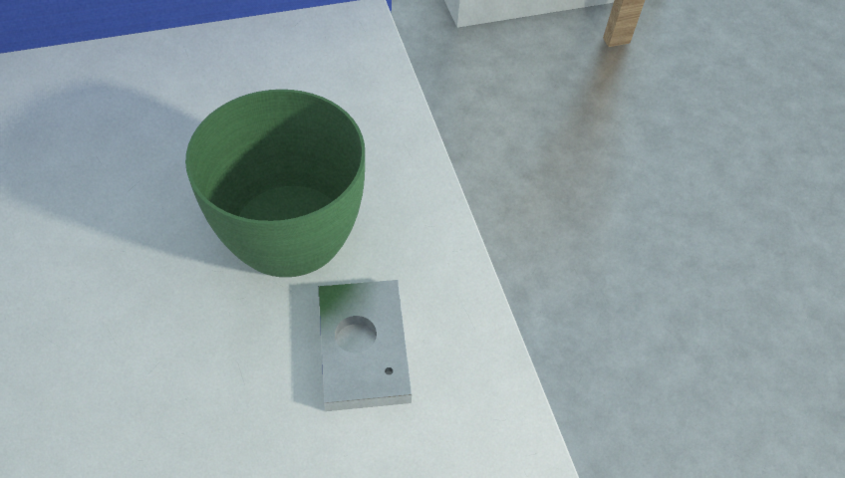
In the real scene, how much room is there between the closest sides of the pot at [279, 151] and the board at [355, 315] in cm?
2.1

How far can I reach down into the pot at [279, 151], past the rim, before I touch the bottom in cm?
12.3

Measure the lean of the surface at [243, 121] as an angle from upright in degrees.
3

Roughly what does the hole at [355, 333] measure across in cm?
4.0

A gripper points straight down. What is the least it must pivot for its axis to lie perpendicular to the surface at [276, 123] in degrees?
84

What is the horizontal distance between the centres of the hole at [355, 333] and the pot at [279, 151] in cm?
15.4

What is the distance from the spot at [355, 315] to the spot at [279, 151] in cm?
20.5

